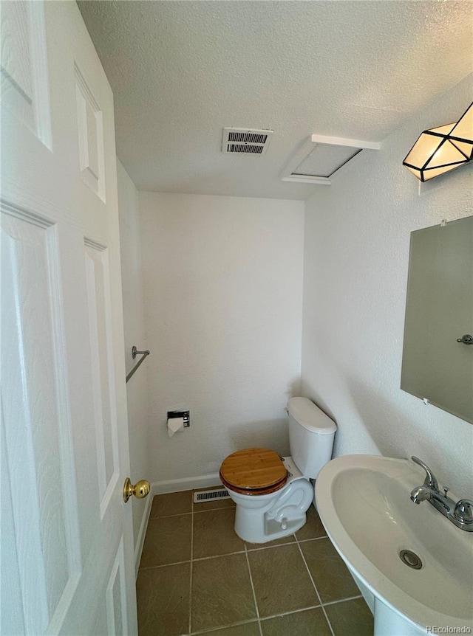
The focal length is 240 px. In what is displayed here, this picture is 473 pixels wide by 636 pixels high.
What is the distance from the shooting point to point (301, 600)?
1242 mm

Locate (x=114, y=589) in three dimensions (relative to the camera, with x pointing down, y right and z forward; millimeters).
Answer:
(746, -334, 668)

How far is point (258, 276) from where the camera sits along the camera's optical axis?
189cm

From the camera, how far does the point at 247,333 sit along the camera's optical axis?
1.93m

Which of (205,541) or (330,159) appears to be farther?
(205,541)

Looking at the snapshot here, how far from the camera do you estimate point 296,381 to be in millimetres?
2037

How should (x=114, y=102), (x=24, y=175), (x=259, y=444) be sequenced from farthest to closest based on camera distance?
(x=259, y=444)
(x=114, y=102)
(x=24, y=175)

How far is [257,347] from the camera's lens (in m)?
1.96

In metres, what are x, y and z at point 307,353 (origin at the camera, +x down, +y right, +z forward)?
(0.28, 0.56, 1.90)

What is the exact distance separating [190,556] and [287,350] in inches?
57.8

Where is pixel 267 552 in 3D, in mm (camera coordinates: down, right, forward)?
(1424, 191, 1477)

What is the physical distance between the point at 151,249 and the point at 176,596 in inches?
79.6

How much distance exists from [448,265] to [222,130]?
1046mm

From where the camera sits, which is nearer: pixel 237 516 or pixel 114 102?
pixel 114 102

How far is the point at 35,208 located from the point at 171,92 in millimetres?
821

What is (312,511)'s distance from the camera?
1.75 meters

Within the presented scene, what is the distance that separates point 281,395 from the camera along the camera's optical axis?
2.03 metres

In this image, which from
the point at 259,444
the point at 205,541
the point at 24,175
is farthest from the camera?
the point at 259,444

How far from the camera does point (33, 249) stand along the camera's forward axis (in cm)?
35

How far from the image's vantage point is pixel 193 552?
1.49 m

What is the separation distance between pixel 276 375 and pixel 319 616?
1280 mm

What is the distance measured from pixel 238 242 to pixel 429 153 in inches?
47.4
